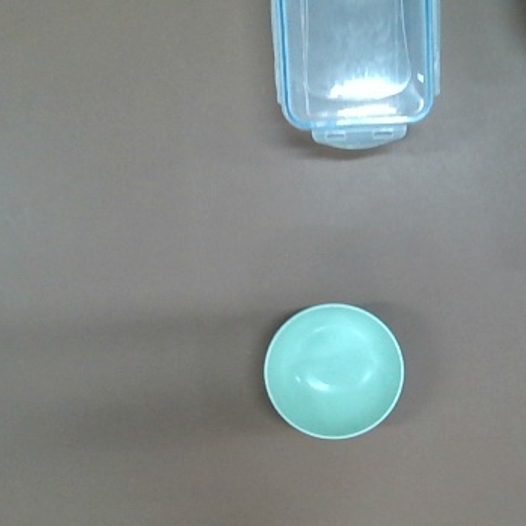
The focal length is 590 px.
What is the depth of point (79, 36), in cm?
54.3
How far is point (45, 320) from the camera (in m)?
0.595
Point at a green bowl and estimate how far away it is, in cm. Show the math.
Pixel: (333, 360)
Edges: (264, 372), (403, 372)
Apparent span = 403 - 264 = 139 px
Real span ≈ 13.7 cm
Distance = focal length × real span / apparent span = 590 × 13.7 / 139 = 58.2 cm
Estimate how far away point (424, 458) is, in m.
0.616
